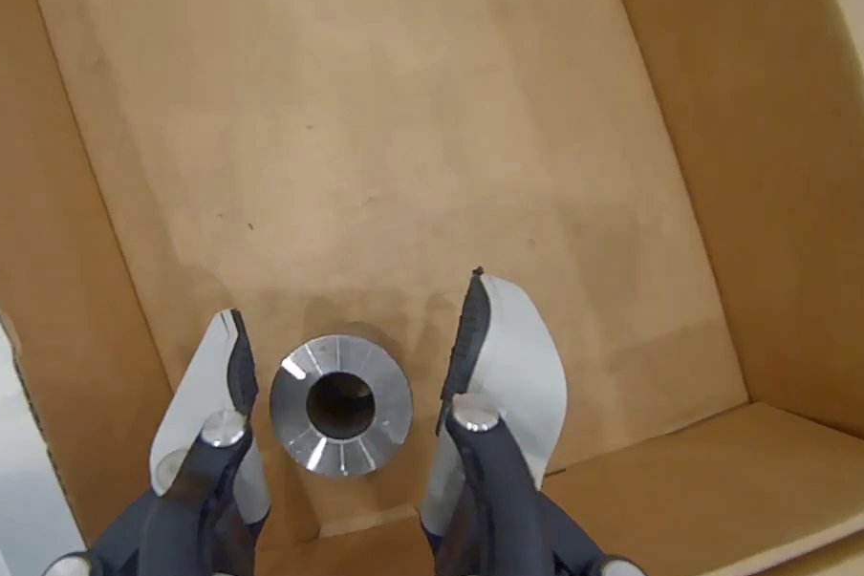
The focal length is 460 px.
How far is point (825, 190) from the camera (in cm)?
11.0
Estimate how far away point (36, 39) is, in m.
0.160
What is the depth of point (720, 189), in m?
0.143
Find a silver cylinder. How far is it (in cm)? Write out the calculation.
Location: (341, 398)
Edge pixels: (341, 334), (341, 476)
Apparent span = 476 − 334 = 142 px
True span ≈ 3.5 cm
Distance = focal length × true span / apparent span = 460 × 3.5 / 142 = 11.3 cm
